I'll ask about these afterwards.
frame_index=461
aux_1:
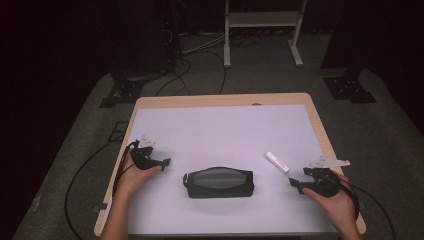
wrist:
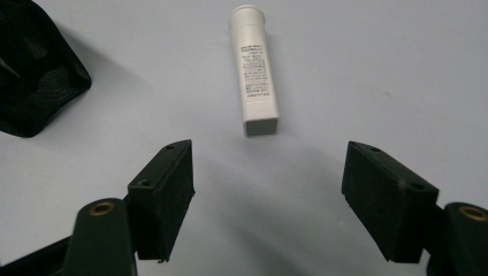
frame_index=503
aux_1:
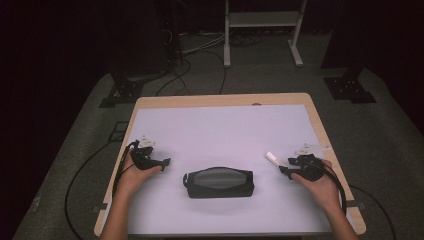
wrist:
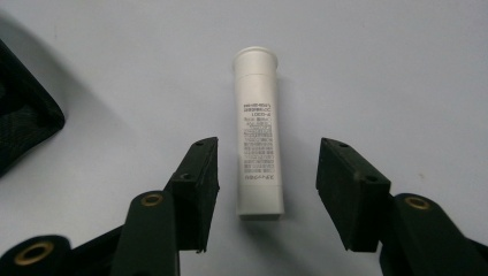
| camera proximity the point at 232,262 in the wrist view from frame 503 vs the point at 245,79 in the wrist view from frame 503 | The point at 232,262 in the wrist view from frame 503 |
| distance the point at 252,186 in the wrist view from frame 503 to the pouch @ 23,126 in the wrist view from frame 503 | 12.3 cm |
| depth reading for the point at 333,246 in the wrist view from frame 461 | 11.7 cm |
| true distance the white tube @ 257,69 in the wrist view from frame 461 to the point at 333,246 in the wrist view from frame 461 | 10.1 cm |
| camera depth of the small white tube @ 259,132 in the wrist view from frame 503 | 11.6 cm |
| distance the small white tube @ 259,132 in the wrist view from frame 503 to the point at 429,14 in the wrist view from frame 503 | 17.1 cm |
